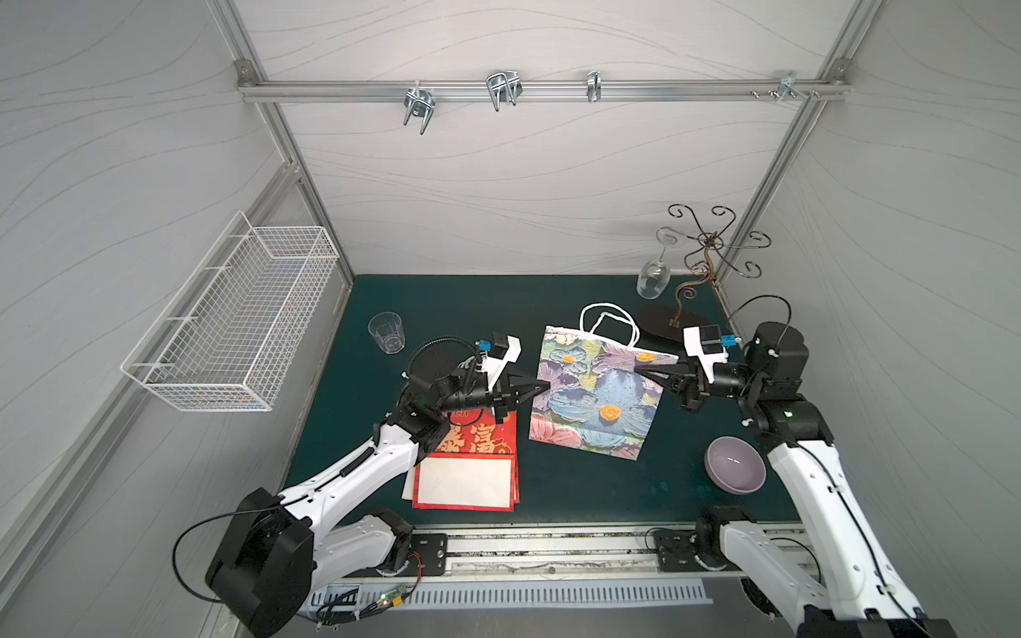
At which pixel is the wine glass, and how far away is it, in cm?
(653, 277), 94.8 cm
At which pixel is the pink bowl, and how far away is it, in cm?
(733, 464), 84.6 cm
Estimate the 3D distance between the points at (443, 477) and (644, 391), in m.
0.451
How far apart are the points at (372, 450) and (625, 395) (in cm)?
40.4
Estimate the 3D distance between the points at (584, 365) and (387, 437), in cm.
32.4
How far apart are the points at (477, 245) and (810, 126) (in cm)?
87.4
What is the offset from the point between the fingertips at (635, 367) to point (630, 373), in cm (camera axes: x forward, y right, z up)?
1.7, -0.3, -1.2
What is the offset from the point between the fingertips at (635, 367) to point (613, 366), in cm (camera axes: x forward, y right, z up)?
1.1, -3.2, 0.0
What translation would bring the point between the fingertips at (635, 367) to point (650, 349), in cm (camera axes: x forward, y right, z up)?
-3.4, 1.3, 3.3
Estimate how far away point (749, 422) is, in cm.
53.6
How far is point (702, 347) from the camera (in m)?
0.533
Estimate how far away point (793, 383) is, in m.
0.536
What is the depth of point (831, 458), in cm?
47.7
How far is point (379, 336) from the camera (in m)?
1.056
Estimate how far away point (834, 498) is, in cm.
44.6
